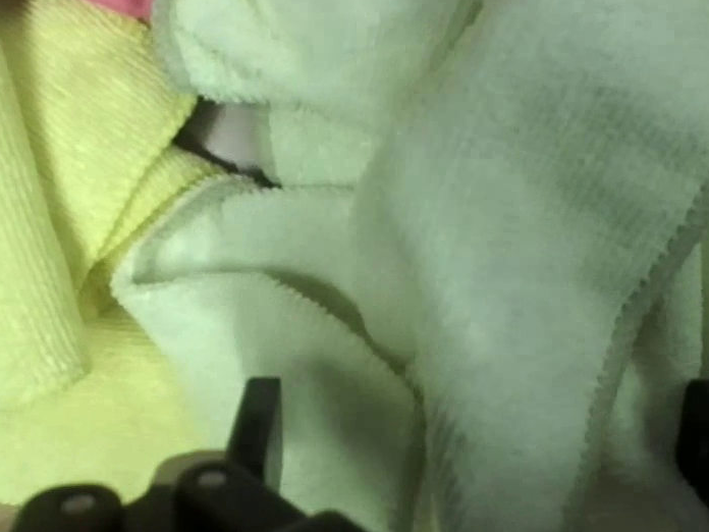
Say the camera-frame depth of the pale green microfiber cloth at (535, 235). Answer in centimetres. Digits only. 13.6
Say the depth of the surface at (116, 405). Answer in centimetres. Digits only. 21.1
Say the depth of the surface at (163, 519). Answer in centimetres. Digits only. 11.0
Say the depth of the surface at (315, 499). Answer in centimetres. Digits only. 17.3
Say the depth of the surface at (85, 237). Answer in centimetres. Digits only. 18.9
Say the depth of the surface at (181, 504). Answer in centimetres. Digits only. 10.9
